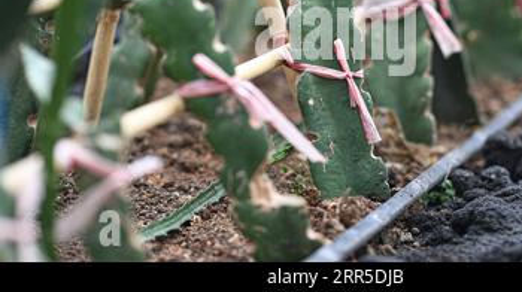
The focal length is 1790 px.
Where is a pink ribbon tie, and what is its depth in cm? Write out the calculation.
Location: (248, 102)
Edge pixels: (194, 64), (325, 158)
Size in pixels = √((325 - 194)² + (158 - 64)²) = 161 px
True size ≈ 12.4 cm
Depth = focal length · true size / size in pixels = 1790 · 12.4 / 161 = 137.9 cm
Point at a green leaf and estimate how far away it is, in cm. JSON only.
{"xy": [224, 122], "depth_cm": 137.8}
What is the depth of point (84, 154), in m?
1.299
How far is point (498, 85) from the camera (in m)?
2.120
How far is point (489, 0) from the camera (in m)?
2.078
